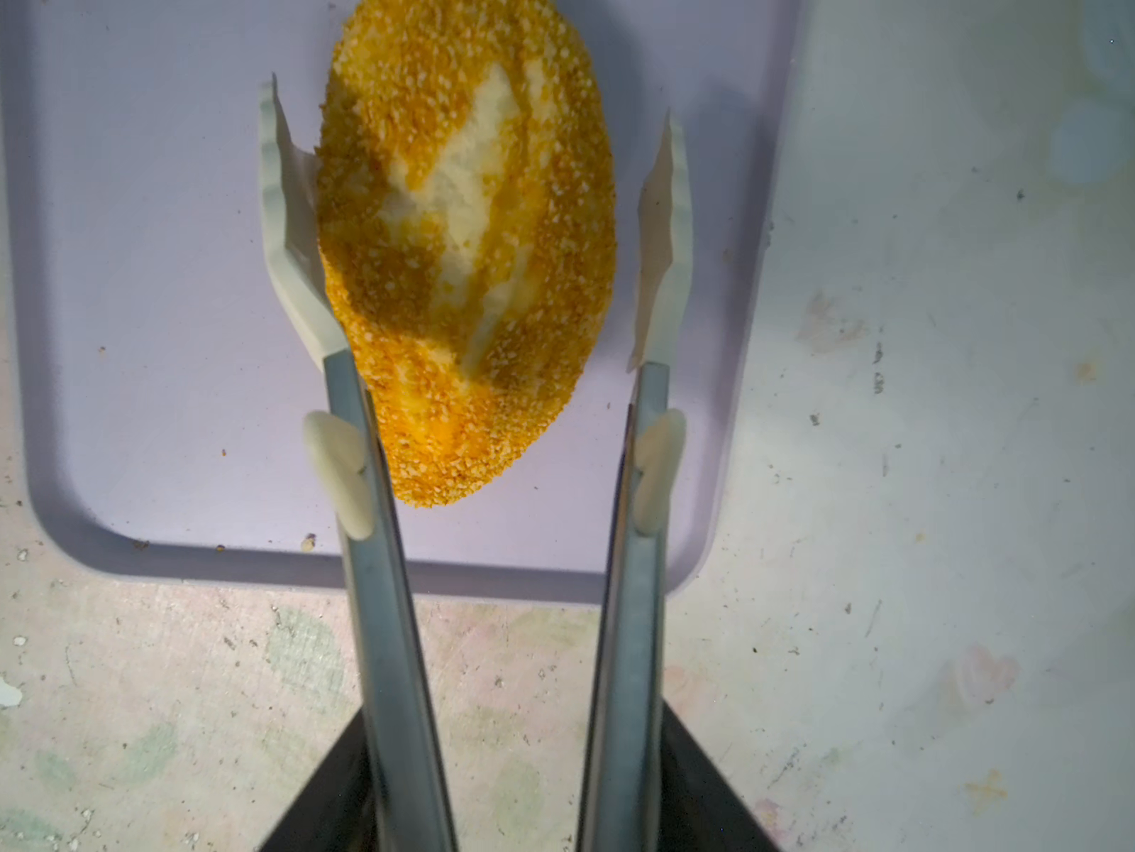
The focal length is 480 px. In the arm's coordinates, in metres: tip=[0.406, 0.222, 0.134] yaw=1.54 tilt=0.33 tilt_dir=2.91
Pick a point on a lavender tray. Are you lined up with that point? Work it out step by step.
Lavender tray: pixel (145, 295)
Spot straight below the gripper: (482, 532)
Error right in the image ≈ -0.125 m
Error up in the image ≈ 0.090 m
Image right, in the arm's axes = (cos(yaw), sin(yaw)) = (cos(1.54), sin(1.54)) = (0.031, 1.000)
Image up, in the arm's axes = (-sin(yaw), cos(yaw)) = (-1.000, 0.031)
Move = error right × image right + error up × image up = -0.125 × (0.031, 1.000) + 0.090 × (-1.000, 0.031) = (-0.094, -0.122) m
New position = tip + move = (0.406, 0.222) + (-0.094, -0.122) = (0.312, 0.100) m
Length of the move = √((-0.094)² + (-0.122)²) = 0.154 m
Lined up (within 0.02 m)? 0.154 ≥ 0.02, so no
